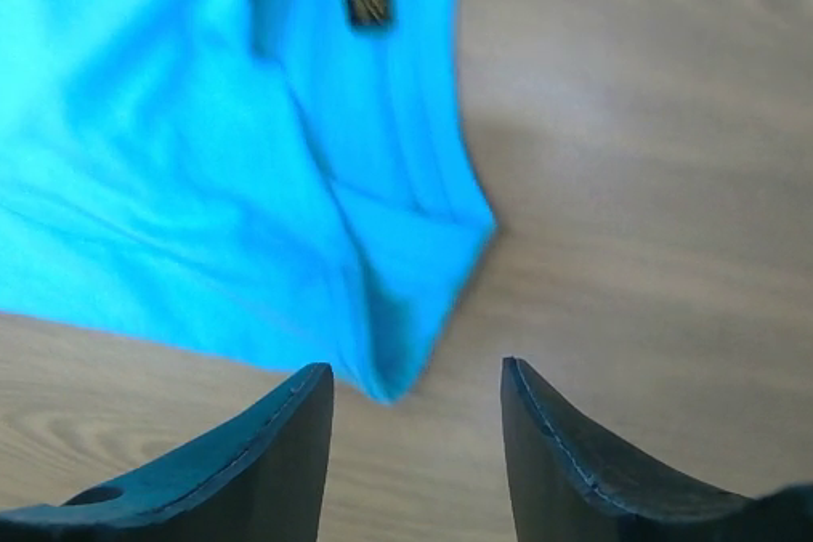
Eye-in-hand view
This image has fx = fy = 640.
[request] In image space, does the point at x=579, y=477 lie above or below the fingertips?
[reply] below
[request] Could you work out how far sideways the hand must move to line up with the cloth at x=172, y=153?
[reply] left by 0.089 m
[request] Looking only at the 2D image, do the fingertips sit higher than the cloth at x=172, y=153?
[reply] no
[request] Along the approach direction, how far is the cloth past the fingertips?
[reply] 0.102 m
